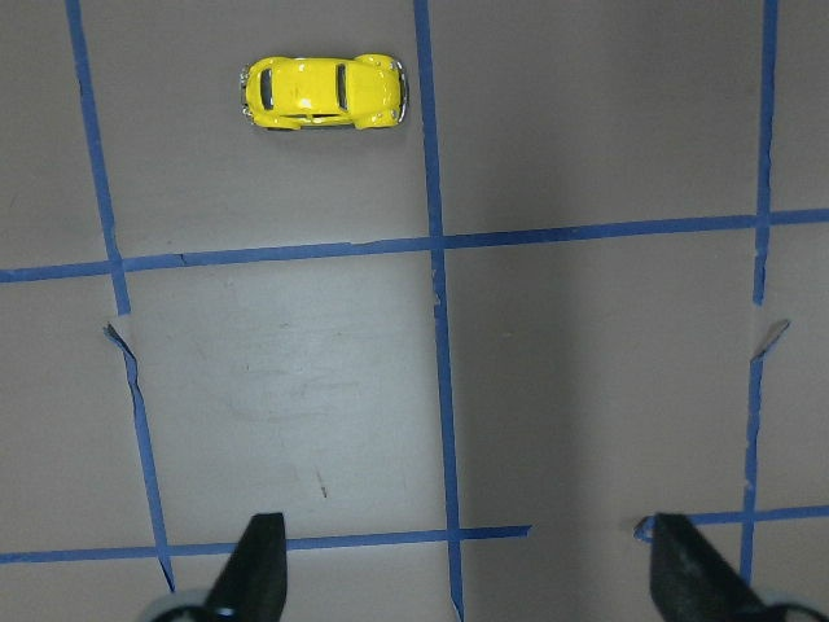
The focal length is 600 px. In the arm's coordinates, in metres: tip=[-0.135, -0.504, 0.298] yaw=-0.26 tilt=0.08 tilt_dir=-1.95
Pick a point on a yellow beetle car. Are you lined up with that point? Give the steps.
Yellow beetle car: at (289, 93)
Where the gripper would land: (438, 313)
Error right in the image ≈ -0.099 m
Error up in the image ≈ 0.156 m
Image right, in the arm's axes = (cos(yaw), sin(yaw)) = (cos(-0.26), sin(-0.26)) = (0.966, -0.257)
Image up, in the arm's axes = (-sin(yaw), cos(yaw)) = (0.257, 0.966)
Move = error right * image right + error up * image up = -0.099 * (0.966, -0.257) + 0.156 * (0.257, 0.966) = (-0.056, 0.176) m
Target = tip + move = (-0.135, -0.504) + (-0.056, 0.176) = (-0.191, -0.328) m
Distance to move = sqrt((-0.056)^2 + 0.176^2) = 0.185 m
Lined up (within 0.02 m)? 0.185 >= 0.02, so no
